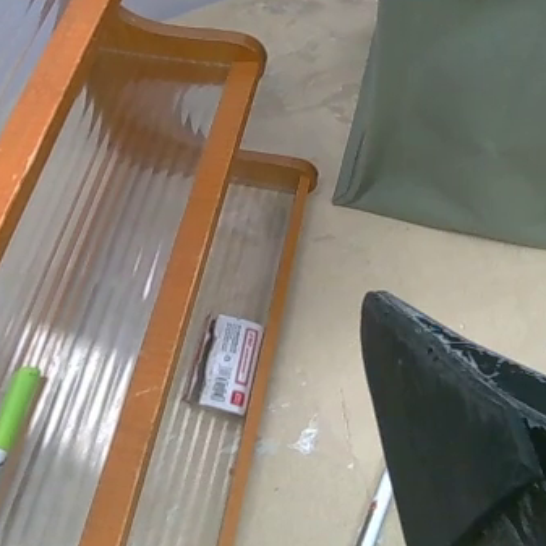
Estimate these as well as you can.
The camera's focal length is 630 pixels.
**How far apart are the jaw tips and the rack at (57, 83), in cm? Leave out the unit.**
13.9

